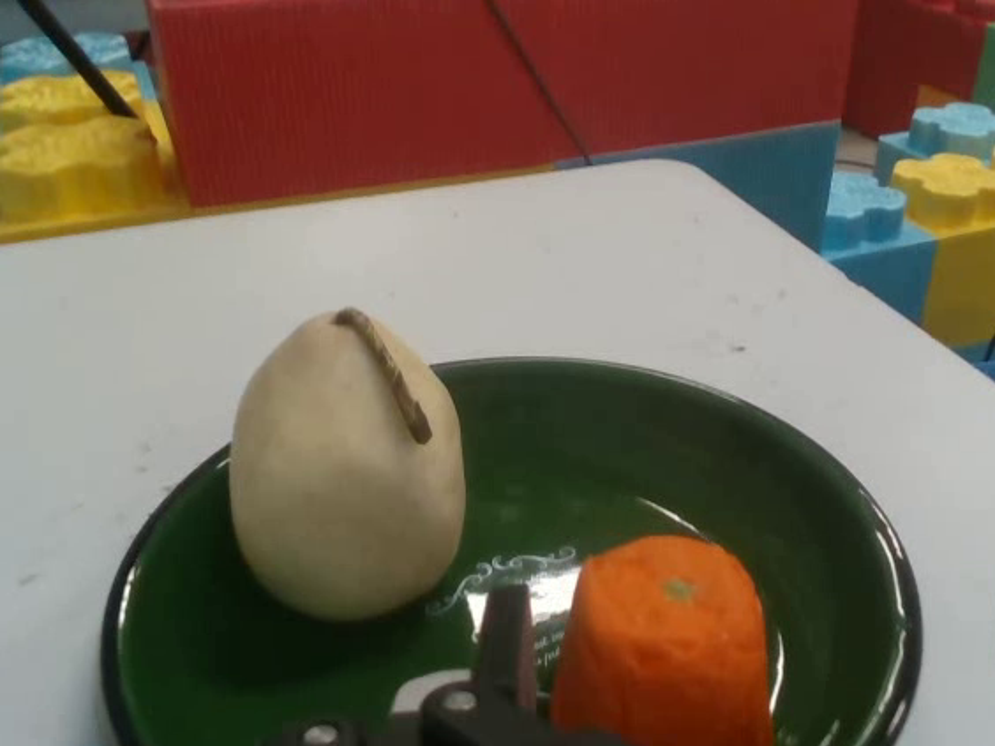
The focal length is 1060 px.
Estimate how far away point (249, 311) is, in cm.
49.1
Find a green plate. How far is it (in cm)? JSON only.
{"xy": [593, 457], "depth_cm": 38.4}
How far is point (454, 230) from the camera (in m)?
0.570
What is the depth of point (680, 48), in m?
0.909
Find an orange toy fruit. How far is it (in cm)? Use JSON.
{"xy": [664, 653], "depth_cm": 24.8}
